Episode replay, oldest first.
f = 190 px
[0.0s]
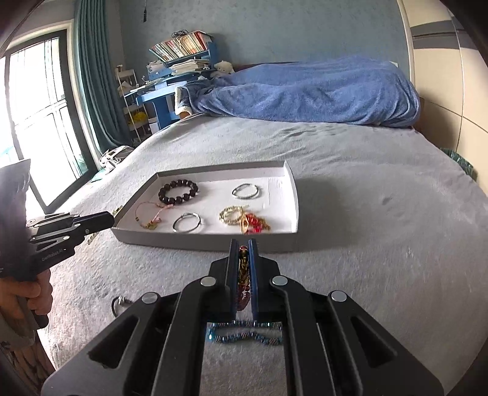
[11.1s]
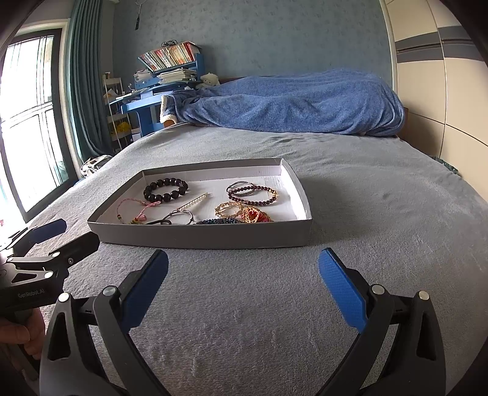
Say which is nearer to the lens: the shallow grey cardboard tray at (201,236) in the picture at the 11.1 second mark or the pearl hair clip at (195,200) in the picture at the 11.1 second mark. The shallow grey cardboard tray.
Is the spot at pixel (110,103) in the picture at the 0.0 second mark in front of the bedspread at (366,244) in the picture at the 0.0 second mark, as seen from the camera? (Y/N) N.
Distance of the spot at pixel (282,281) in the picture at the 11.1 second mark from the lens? 0.16 meters or so.
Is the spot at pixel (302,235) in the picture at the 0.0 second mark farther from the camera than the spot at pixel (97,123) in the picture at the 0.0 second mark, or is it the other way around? The spot at pixel (97,123) in the picture at the 0.0 second mark is further.
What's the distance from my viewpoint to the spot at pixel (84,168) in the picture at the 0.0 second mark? Maybe 1.58 meters.
